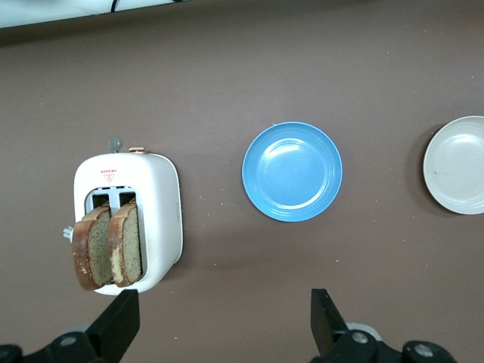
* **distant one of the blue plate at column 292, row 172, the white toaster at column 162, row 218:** the blue plate
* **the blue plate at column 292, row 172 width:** 19.9 cm
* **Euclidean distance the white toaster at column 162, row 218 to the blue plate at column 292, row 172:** 27.4 cm
